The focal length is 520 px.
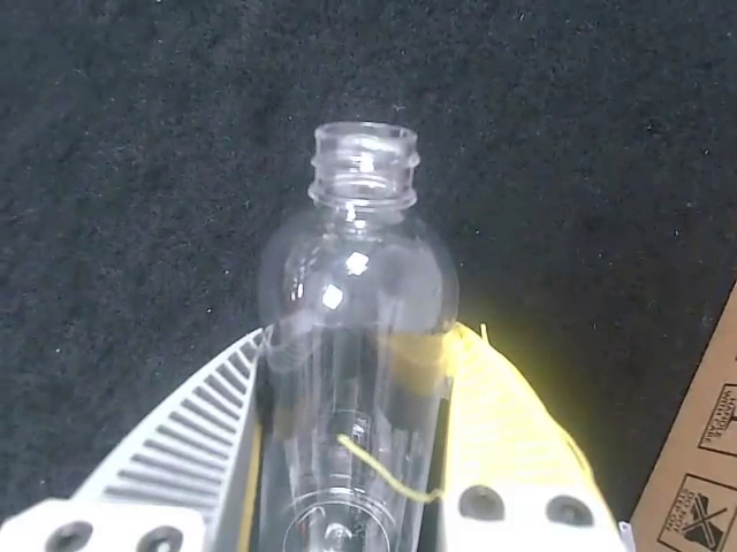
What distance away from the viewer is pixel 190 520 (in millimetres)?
74

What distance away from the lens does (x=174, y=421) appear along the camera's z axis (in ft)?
0.313

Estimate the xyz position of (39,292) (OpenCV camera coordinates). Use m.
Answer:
(-0.101, 0.008, 0.169)

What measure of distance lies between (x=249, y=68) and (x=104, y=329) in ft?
0.335

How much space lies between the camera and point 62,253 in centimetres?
17.1

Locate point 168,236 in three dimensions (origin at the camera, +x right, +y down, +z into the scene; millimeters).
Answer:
(-62, -11, 175)

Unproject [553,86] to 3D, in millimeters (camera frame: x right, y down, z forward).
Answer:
(74, -68, 196)

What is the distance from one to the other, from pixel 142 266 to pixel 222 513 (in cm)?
11.2

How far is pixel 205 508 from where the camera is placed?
0.261 ft

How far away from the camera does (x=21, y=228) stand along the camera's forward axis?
171mm

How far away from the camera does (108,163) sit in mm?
177

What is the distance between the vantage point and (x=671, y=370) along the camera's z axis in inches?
7.15

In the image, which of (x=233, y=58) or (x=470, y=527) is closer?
(x=470, y=527)

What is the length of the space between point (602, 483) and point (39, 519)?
16.5 cm

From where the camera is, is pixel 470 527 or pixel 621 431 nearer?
pixel 470 527

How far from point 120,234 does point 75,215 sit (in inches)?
0.62

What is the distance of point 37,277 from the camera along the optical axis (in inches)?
6.66

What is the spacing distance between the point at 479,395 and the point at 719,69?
185 millimetres

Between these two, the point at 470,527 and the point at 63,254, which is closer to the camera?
the point at 470,527

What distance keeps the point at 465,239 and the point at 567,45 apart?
0.087 meters

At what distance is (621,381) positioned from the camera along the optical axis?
0.589ft
